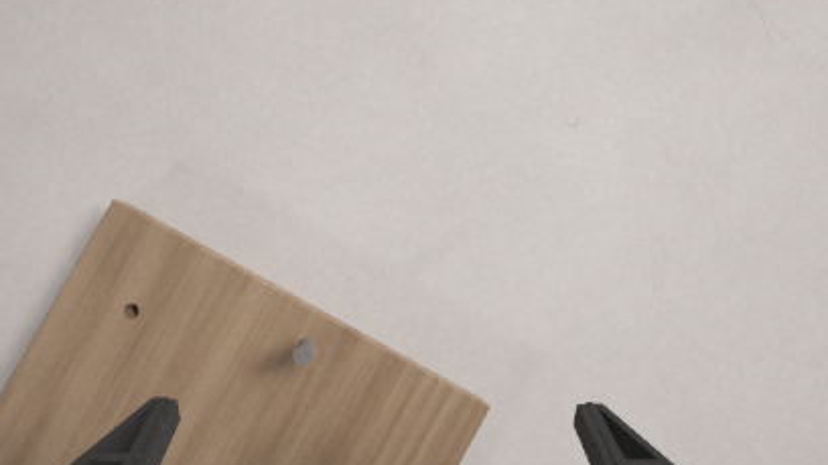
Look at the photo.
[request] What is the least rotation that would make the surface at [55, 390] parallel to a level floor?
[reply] Around 0 degrees
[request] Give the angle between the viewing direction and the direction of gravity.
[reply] Around 8 degrees
